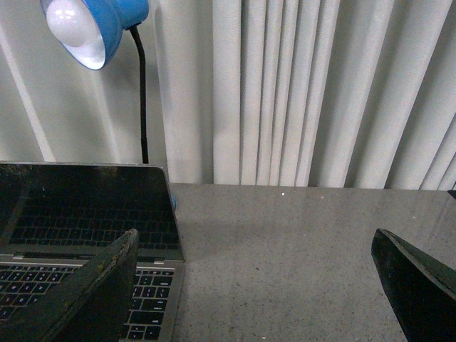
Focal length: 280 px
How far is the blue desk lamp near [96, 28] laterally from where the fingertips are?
left by 17.4 cm

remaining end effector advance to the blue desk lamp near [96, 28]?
32.0 cm

